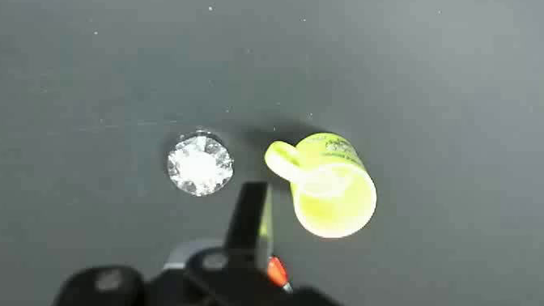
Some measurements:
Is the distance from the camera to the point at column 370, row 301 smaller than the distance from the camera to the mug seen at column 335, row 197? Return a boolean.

false

